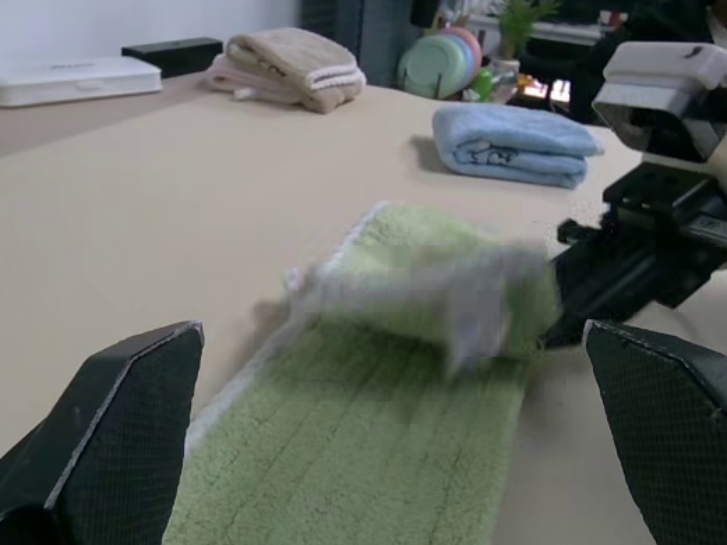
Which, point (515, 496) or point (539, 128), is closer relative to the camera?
point (515, 496)

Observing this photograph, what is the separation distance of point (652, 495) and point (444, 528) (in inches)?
4.64

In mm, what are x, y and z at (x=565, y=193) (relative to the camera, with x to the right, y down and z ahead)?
(190, -75, 530)

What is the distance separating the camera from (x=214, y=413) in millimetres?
221

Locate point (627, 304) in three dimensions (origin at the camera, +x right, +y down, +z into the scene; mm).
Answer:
(115, 14, 243)

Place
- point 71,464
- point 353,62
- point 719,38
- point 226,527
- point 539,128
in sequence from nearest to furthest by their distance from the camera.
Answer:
1. point 71,464
2. point 226,527
3. point 539,128
4. point 353,62
5. point 719,38

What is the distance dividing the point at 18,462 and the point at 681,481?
8.3cm

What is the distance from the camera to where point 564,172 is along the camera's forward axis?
534 mm

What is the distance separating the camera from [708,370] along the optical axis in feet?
0.242

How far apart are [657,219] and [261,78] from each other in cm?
56.4

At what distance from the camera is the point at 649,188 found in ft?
0.831

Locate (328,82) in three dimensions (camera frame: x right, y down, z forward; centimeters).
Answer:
(-4.4, -23.4, 68.6)

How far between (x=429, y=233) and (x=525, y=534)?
0.636 ft

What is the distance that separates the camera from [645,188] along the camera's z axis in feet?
0.834

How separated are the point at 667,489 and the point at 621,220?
208 millimetres

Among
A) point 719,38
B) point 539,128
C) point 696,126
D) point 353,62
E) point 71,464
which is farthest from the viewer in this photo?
point 719,38

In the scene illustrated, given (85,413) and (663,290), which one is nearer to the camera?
(85,413)

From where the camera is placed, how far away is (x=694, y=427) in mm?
72

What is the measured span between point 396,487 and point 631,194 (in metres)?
0.167

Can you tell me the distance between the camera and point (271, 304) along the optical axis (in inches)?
11.77

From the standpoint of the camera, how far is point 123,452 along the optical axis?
67 mm

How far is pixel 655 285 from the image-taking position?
24.6cm

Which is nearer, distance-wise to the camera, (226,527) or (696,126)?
(226,527)
